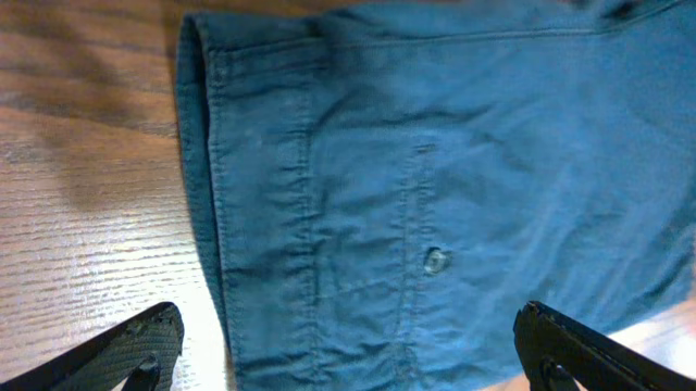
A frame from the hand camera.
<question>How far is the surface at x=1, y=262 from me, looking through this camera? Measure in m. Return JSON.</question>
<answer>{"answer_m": 0.130}</answer>
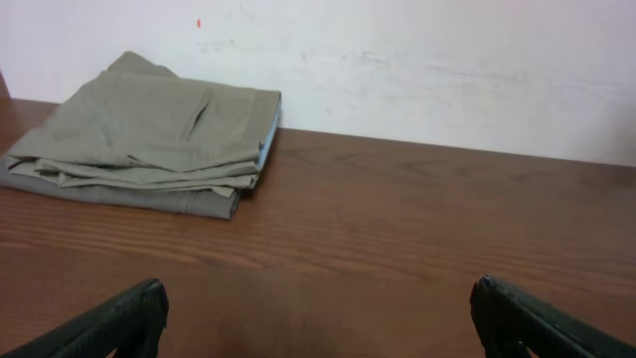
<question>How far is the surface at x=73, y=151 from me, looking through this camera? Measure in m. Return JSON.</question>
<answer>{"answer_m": 0.372}</answer>
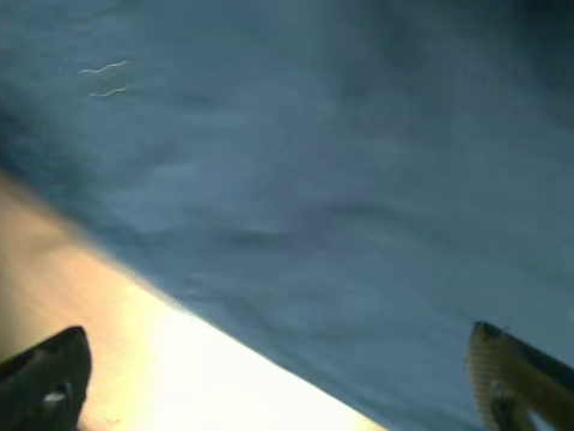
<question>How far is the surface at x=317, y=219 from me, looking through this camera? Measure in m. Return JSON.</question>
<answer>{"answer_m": 0.234}</answer>
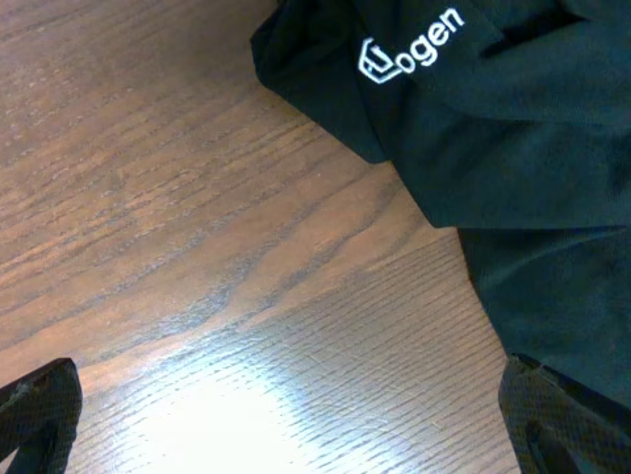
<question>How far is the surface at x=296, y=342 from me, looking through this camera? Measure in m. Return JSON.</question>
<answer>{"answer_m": 0.241}</answer>
